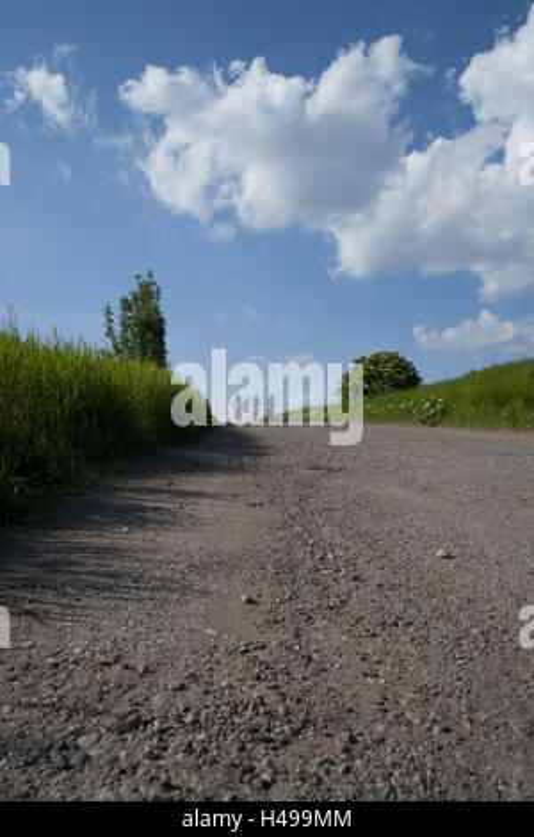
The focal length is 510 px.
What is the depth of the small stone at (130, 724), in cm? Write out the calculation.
Opposite edges: (114, 727), (143, 719)
Actual size ≈ 8.4 cm
Apparent size = √((143 - 114)² + (727 - 719)²) = 30 px
Distance = focal length · actual size / apparent size = 510 · 8.4 / 30 = 142.8 cm
